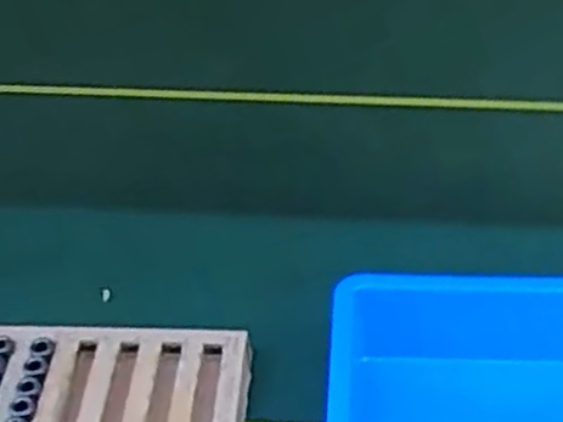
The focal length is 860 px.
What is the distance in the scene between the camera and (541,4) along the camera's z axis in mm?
1225

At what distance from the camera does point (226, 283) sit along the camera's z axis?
71.9 cm

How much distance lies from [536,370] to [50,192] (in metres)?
0.469

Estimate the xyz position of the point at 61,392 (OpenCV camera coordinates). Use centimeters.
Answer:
(-15.5, 12.9, 60.7)

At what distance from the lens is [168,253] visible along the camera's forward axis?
746 millimetres

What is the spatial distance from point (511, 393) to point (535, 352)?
0.036m

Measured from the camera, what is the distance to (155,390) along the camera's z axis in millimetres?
605

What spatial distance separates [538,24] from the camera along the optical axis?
1.245m

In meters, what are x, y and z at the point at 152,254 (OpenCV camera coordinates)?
(-0.110, 0.039, 0.745)

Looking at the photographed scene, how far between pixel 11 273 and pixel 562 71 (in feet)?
2.944

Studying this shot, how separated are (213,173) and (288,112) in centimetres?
12.2

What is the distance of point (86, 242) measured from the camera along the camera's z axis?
756 mm

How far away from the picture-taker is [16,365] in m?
0.619

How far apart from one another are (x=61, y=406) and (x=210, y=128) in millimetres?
367

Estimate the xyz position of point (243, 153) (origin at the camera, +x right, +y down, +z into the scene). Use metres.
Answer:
(-0.036, -0.054, 0.843)

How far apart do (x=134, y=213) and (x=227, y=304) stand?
0.481ft

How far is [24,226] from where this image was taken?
76.8 centimetres

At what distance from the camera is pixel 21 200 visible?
0.804 m
